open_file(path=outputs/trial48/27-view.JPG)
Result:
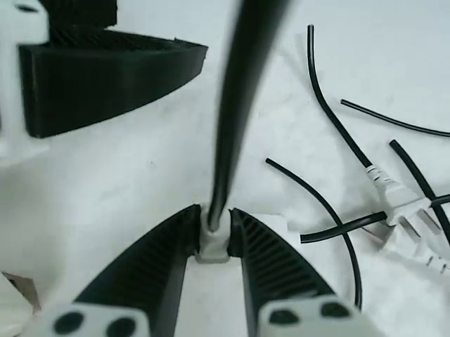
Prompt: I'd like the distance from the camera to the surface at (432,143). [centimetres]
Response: 22.5 cm

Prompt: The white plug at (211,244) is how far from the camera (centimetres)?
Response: 12.7 cm

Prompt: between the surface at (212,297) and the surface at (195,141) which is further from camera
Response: the surface at (195,141)

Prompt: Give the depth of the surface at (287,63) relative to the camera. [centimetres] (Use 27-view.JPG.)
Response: 27.0 cm

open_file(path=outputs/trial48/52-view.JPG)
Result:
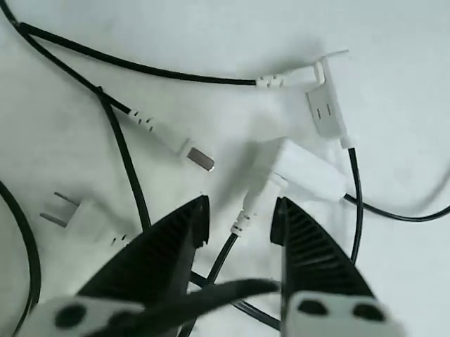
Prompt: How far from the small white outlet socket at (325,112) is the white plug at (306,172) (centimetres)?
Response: 4.2 cm

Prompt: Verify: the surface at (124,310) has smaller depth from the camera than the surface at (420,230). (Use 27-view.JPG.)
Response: yep

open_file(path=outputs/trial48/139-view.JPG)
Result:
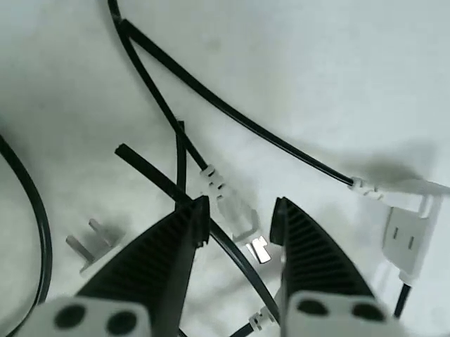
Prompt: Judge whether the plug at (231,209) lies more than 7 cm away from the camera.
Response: yep

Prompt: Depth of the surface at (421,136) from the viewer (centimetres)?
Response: 19.1 cm

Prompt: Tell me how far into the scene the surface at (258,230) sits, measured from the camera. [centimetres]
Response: 17.3 cm

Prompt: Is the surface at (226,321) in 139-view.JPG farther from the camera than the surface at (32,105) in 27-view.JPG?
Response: yep

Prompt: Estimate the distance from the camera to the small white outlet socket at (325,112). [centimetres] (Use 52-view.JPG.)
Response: 19.3 cm

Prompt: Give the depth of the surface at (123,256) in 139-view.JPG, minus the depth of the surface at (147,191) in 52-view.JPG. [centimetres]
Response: -9.0 cm

